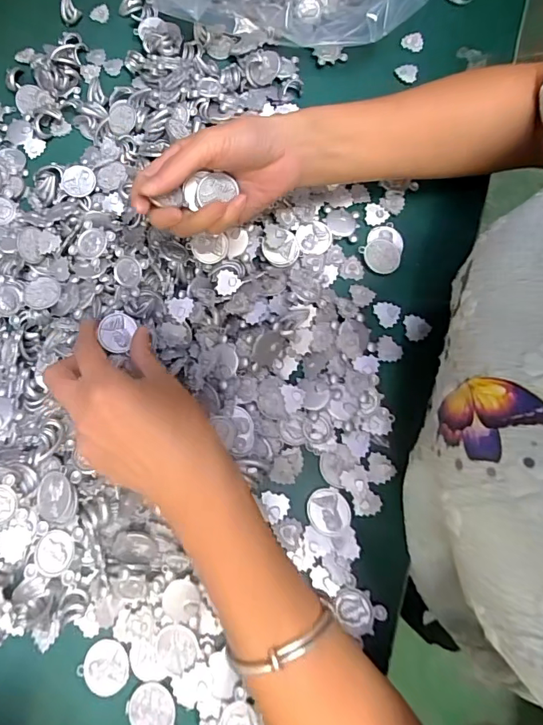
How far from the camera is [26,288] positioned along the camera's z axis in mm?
329

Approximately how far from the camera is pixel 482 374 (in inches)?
9.37

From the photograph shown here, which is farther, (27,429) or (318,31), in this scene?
(318,31)

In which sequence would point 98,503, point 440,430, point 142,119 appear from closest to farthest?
1. point 440,430
2. point 98,503
3. point 142,119

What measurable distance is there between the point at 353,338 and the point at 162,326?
14.7 cm

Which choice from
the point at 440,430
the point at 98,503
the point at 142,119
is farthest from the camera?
the point at 142,119

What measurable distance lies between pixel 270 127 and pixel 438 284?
0.641ft

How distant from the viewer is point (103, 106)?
1.190 feet

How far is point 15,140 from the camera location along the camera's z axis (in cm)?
35.0

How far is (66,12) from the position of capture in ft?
1.192

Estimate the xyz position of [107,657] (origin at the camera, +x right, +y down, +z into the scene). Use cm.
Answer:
(-11.4, 18.8, 34.2)

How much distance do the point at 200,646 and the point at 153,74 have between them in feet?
1.464

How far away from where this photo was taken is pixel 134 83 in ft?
1.218

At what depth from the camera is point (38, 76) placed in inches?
13.52

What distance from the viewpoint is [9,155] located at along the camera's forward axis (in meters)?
0.346

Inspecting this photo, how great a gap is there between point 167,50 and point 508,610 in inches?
17.77

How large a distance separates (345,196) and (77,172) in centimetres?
23.4

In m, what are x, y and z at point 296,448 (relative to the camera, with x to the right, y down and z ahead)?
(0.013, 0.056, 0.367)

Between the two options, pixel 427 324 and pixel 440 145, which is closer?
pixel 440 145

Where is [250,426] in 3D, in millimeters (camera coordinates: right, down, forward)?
(-19, 41, 355)

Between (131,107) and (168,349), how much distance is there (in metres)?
0.223

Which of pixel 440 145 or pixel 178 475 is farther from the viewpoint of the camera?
pixel 440 145

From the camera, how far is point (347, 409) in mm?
367
